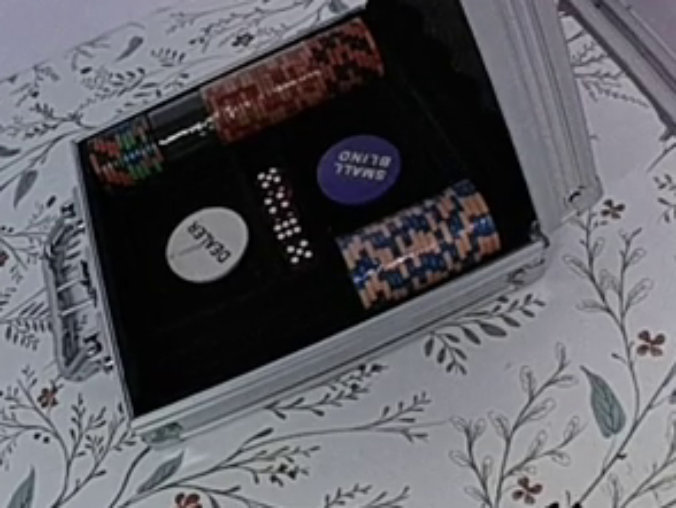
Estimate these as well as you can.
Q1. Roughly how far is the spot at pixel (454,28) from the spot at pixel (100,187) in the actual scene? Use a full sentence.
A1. The Euclidean distance from the spot at pixel (454,28) to the spot at pixel (100,187) measures 24.1 centimeters.

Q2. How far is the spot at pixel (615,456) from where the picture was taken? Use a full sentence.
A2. Along the camera's viewing axis, the spot at pixel (615,456) is 31.7 centimeters out.

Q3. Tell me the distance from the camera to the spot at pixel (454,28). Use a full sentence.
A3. The spot at pixel (454,28) appears at a camera distance of 27.2 centimeters.

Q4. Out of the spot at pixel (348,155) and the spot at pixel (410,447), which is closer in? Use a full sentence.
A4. For the spot at pixel (348,155) versus the spot at pixel (410,447), closer to the camera is the spot at pixel (410,447).

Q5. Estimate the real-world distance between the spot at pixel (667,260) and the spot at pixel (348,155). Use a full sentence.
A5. The Euclidean distance from the spot at pixel (667,260) to the spot at pixel (348,155) measures 18.0 centimeters.

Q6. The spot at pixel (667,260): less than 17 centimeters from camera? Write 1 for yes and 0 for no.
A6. 0

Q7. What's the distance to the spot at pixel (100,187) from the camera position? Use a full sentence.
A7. The spot at pixel (100,187) is at a depth of 42.9 centimeters.

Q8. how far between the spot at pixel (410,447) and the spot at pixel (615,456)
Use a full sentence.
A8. The distance of the spot at pixel (410,447) from the spot at pixel (615,456) is about 9.0 centimeters.

